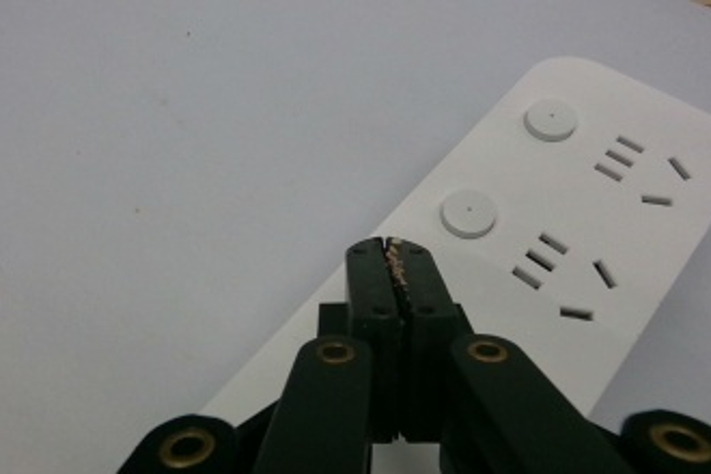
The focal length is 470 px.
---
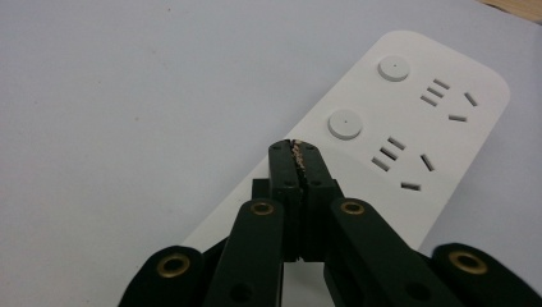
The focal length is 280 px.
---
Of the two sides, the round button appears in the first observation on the right.
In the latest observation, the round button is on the right.
